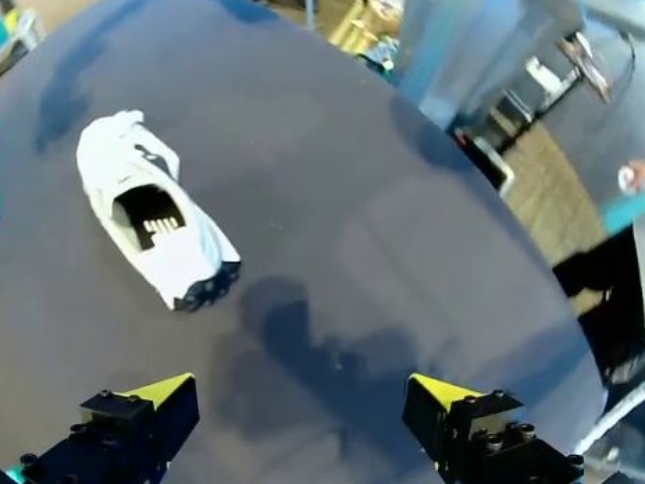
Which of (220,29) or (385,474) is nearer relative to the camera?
(385,474)

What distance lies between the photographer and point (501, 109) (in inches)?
60.30

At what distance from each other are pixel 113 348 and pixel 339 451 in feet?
0.92

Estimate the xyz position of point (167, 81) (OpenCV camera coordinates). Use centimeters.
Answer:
(-23.7, -26.1, 36.8)

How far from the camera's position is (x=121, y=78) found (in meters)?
0.37

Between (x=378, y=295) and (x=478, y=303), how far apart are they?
0.444ft

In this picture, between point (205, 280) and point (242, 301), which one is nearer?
point (205, 280)

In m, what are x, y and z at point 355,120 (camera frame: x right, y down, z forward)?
(0.046, -0.165, 0.374)

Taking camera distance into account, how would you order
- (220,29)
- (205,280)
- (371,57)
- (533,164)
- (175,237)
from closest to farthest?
(175,237) < (205,280) < (220,29) < (371,57) < (533,164)

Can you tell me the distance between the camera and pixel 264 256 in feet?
1.01

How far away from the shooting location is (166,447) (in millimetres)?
67

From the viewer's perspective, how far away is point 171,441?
71 millimetres

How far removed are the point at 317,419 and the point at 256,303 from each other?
13.8cm

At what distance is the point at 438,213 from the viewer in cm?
34.9

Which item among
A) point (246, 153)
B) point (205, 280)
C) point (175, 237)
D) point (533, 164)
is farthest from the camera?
point (533, 164)

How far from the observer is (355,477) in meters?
0.25

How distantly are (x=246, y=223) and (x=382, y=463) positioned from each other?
0.31 metres

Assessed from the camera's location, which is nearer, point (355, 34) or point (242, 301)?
point (242, 301)

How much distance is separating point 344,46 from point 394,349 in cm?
180.1

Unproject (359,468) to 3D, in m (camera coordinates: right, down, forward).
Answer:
(0.045, 0.245, 0.251)

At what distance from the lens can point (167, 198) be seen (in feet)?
0.88

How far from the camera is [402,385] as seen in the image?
11.20 inches

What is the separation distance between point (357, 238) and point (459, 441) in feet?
0.89
